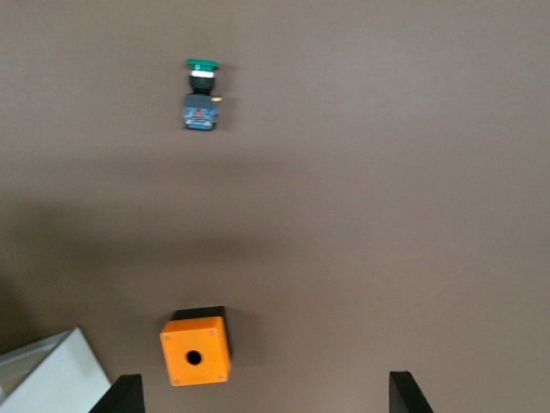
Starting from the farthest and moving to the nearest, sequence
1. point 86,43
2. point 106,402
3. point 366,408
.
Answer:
point 366,408, point 86,43, point 106,402

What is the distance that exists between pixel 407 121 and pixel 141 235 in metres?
0.372

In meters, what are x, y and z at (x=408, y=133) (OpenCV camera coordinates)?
(0.166, -0.090, 0.513)

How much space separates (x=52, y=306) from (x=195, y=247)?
226 millimetres

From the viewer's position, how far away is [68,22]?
51.0 centimetres

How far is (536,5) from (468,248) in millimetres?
296

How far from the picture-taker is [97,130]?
0.535 metres

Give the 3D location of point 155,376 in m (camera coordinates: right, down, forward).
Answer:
(-0.176, 0.250, 0.608)

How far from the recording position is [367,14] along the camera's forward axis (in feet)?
1.600

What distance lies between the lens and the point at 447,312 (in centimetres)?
56.1

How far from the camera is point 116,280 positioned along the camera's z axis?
57.8 centimetres

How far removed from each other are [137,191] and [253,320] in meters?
0.232

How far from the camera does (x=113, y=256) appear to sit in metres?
0.570

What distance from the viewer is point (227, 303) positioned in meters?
0.576

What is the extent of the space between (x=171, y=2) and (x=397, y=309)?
47.9 cm

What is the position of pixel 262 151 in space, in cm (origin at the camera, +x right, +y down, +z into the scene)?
(-1.6, -6.8, 52.9)

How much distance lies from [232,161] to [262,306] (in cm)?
20.2

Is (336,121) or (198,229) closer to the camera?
(336,121)

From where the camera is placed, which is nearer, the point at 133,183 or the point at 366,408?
the point at 133,183

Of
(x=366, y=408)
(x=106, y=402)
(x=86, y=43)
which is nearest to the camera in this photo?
(x=106, y=402)

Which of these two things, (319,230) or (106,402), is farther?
(319,230)

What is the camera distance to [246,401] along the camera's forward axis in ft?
2.000

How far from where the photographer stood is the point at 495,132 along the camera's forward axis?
0.506 metres
